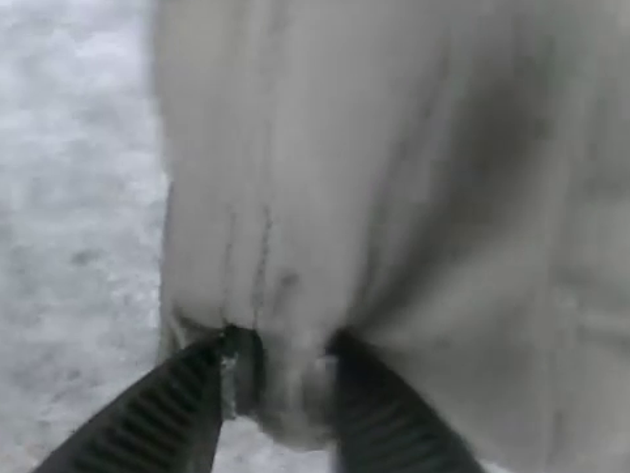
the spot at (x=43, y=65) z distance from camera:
89 mm
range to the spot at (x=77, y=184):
97 mm
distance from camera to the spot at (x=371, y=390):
107 mm
